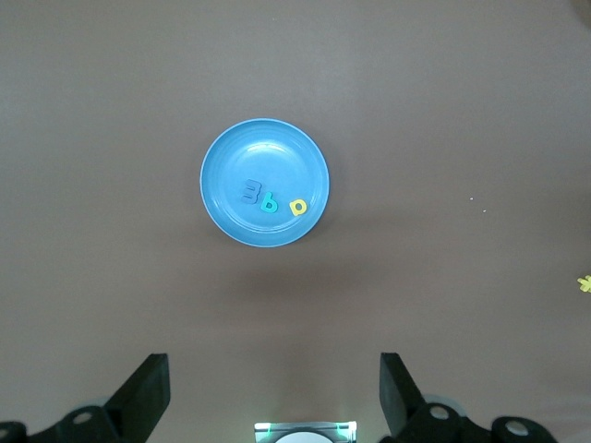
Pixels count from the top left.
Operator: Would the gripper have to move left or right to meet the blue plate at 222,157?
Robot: Left.
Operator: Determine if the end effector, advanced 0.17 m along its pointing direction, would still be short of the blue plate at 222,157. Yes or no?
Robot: Yes.
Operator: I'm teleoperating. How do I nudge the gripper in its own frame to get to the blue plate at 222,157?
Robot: Left 0.108 m, up 0.133 m, forward 0.401 m.
